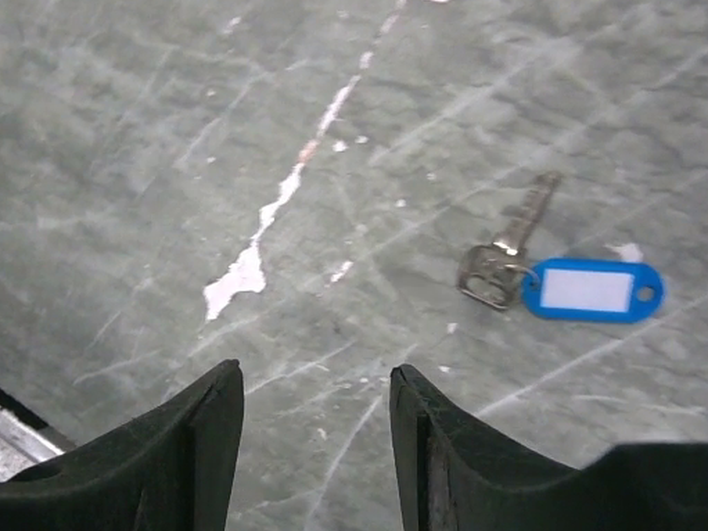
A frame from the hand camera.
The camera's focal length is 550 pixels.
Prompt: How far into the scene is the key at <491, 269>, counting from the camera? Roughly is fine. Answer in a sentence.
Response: The range from the camera to the key at <491, 269> is 203 millimetres.

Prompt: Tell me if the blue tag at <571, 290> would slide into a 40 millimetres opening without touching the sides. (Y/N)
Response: Y.

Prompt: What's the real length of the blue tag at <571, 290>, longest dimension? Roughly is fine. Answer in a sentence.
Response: End to end, the blue tag at <571, 290> spans about 48 millimetres.

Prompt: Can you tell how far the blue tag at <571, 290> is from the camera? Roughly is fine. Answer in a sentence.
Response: In this image, the depth of the blue tag at <571, 290> is roughly 197 millimetres.

